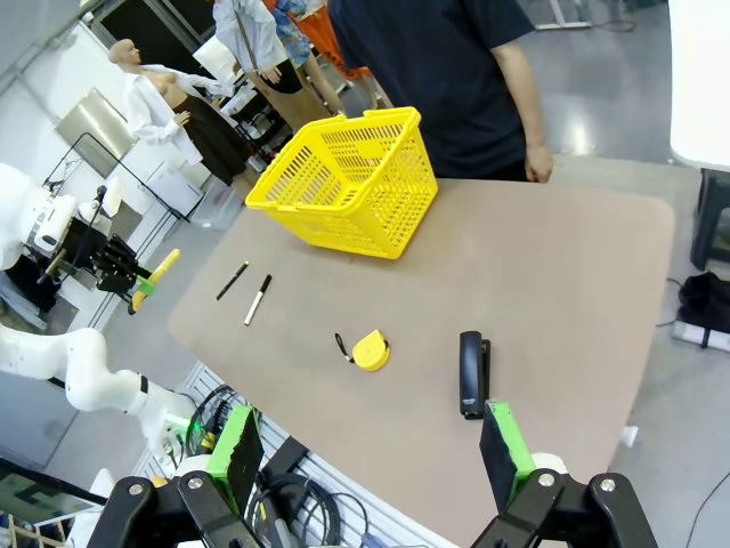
Query: The small yellow tape measure vs the black stapler, which is nearer the lens?
Result: The black stapler
Query: What is the real-world size of the black stapler at its longest?
Result: 5 inches
